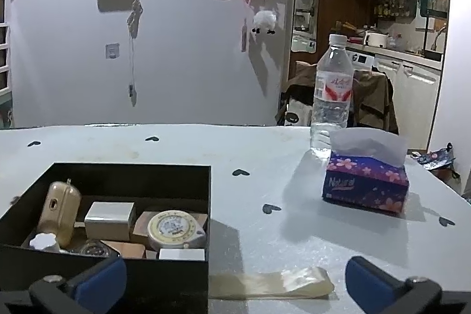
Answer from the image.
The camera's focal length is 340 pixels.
If a curtain were drawn across the photo starting from the right edge, would the tissue box at (x=365, y=182) be hidden before the centre is? yes
To put the beige case at (x=58, y=217) at the image centre by turning the camera, should the camera turn left or right? left
If this photo were printed on thin paper and viewed from the back against a light, which side would the black box at (x=163, y=290) be on, left or right? right
